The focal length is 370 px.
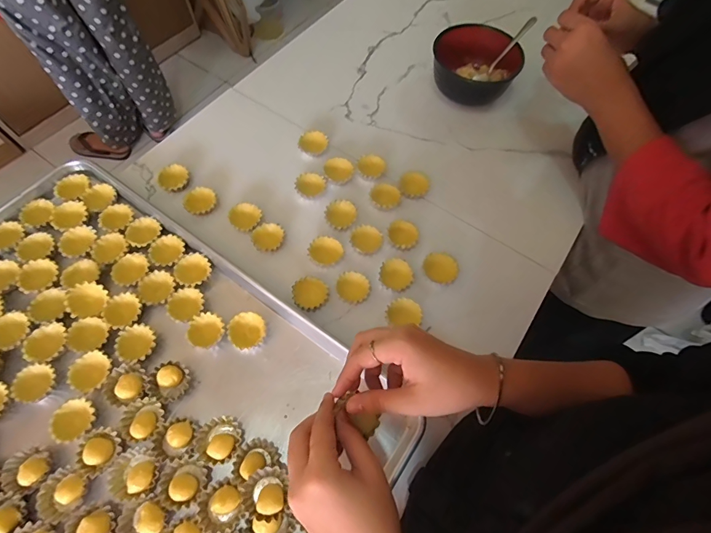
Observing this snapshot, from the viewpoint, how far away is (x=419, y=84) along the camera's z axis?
65.3cm

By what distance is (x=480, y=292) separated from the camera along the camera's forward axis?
1.616 ft

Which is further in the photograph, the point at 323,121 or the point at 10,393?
the point at 323,121

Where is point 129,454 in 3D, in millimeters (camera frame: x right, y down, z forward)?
(-236, 196, 393)

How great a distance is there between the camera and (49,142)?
1585mm

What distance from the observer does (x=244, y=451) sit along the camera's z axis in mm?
398

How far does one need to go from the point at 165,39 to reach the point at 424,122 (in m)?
1.821

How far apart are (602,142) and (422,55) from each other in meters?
0.381

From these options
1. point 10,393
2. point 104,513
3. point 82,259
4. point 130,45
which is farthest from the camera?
point 130,45

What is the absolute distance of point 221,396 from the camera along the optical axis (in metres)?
0.436

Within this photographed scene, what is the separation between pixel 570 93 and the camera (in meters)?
0.464

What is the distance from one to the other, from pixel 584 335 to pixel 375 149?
0.542 meters

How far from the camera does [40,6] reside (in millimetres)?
1079

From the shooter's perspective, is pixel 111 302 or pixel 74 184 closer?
pixel 111 302

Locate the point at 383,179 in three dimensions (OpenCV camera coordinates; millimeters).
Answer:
(42, -131, 559)

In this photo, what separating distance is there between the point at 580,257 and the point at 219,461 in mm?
549

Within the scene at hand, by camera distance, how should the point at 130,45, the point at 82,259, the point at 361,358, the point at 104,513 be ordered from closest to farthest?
the point at 361,358 → the point at 104,513 → the point at 82,259 → the point at 130,45

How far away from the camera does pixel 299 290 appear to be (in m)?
0.474

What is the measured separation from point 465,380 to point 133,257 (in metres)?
0.436

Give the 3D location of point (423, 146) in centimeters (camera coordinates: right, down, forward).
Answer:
(10.7, -18.9, 58.8)

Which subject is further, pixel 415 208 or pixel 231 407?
pixel 415 208

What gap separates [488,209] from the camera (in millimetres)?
545

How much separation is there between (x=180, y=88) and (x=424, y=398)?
197.5 centimetres
